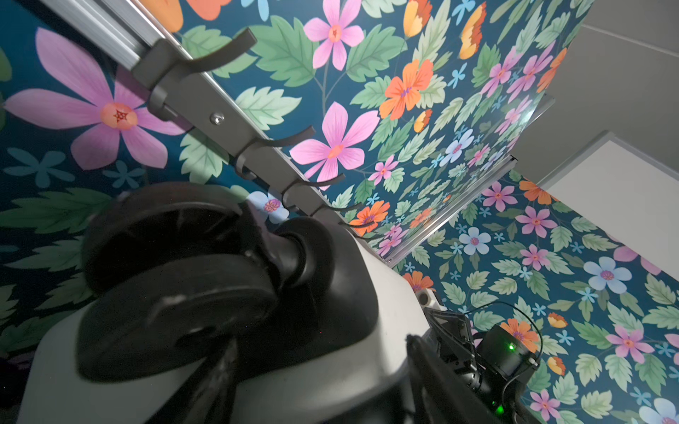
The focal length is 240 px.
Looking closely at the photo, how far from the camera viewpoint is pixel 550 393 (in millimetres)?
606

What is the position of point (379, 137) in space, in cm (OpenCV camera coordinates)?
(7.8, -10.7, 35.3)

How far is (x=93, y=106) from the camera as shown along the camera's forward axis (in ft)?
0.567

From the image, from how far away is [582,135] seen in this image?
0.785m

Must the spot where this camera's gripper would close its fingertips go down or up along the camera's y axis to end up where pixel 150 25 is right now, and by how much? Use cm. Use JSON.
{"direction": "up", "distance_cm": 15.3}

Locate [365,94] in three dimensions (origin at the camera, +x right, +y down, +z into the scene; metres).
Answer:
(0.045, -0.135, 0.284)

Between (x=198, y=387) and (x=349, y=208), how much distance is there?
37.4 centimetres

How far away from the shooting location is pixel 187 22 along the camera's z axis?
0.162m

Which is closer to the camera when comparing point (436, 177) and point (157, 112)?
point (157, 112)

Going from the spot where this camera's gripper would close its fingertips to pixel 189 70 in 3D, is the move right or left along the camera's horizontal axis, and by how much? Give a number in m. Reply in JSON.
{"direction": "left", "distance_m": 0.084}

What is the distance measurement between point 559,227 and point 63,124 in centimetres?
103.6

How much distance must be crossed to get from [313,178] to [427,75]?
0.200 metres

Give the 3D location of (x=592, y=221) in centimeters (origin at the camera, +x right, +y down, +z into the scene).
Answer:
(81.6, 2.1, 72.6)

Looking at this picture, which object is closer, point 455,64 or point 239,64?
point 239,64

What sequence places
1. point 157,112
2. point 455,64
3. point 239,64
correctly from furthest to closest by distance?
1. point 455,64
2. point 239,64
3. point 157,112

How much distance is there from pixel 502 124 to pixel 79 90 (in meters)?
0.708

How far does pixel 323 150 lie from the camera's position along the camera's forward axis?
1.034 ft

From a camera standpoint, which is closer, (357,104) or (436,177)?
(357,104)

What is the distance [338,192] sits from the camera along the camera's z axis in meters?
0.402

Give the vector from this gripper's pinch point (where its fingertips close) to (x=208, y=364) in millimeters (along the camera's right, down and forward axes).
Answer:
(-38, -5, -16)

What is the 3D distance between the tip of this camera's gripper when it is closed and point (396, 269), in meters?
0.799

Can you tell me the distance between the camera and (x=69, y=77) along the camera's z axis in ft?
0.509

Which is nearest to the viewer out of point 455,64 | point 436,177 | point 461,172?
point 455,64

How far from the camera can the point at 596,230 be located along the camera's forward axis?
0.669 metres

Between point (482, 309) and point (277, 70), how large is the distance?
32.33 inches

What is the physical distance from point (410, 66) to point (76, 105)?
32.0cm

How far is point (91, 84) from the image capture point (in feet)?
0.537
